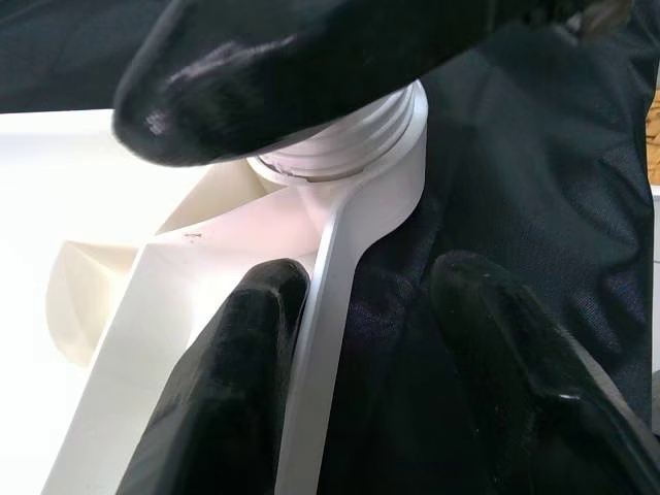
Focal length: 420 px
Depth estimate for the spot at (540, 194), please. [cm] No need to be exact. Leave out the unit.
13
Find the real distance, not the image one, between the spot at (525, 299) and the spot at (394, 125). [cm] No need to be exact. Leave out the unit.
6
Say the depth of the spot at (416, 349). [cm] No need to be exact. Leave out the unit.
12
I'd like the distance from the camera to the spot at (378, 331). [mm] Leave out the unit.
121
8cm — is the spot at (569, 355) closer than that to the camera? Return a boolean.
true
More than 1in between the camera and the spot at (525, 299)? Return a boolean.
true
